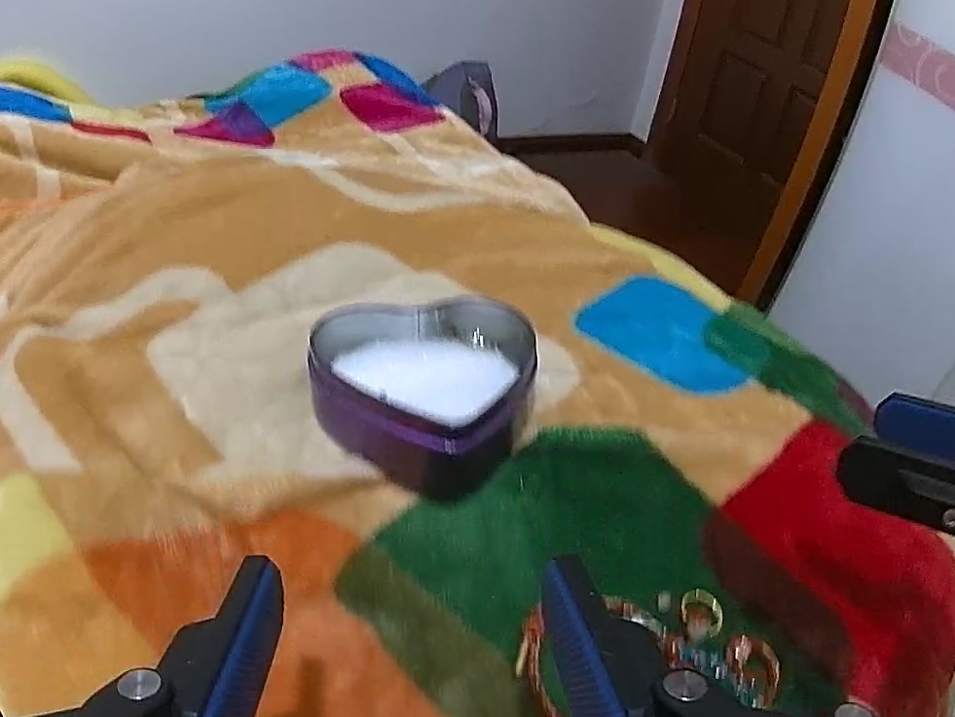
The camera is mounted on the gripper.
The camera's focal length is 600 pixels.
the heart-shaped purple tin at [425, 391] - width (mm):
90
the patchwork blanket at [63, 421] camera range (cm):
23.3
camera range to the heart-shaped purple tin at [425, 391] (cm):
24.4
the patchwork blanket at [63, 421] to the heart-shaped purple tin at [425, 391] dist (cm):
16.0
